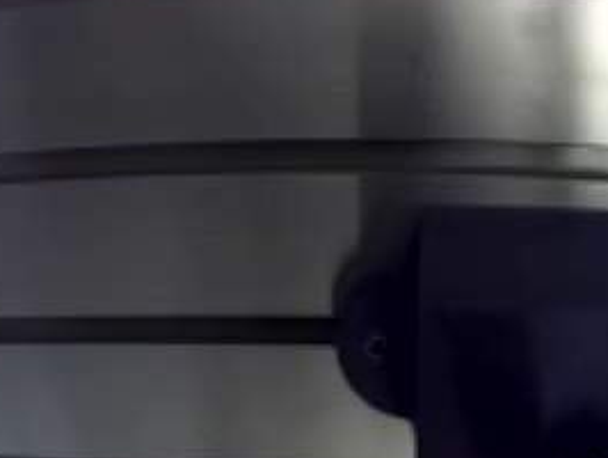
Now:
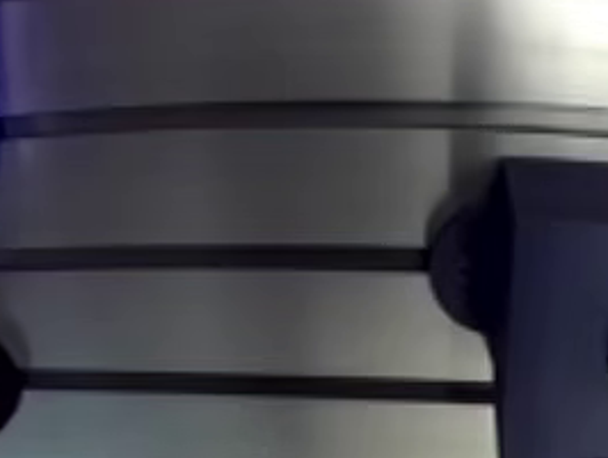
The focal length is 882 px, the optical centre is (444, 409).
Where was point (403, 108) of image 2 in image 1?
[300, 149]
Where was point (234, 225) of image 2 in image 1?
[98, 291]
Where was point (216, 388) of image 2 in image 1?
out of view
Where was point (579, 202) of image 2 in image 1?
[501, 274]
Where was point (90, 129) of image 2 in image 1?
out of view
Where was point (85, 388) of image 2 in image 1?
out of view
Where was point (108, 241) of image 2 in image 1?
out of view
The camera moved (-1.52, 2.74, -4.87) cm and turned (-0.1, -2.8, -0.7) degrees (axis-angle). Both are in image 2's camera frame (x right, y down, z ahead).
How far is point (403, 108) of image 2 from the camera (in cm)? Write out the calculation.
In image 1: (300, 149)
Lens distortion: too large to triangulate
Estimated depth ~ 27.4 cm
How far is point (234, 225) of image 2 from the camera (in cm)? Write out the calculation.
In image 1: (98, 291)
Lens distortion: too large to triangulate
Estimated depth ~ 28.8 cm
